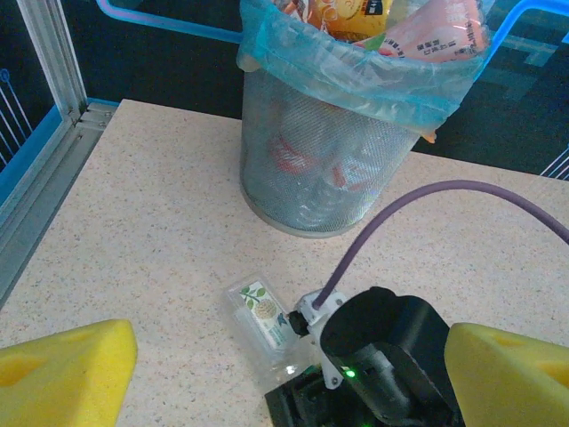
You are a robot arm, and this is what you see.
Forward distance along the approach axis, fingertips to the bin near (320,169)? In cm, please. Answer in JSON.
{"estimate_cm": 30.8}

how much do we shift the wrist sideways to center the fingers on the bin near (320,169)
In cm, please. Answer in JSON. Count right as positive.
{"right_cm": 3.4}

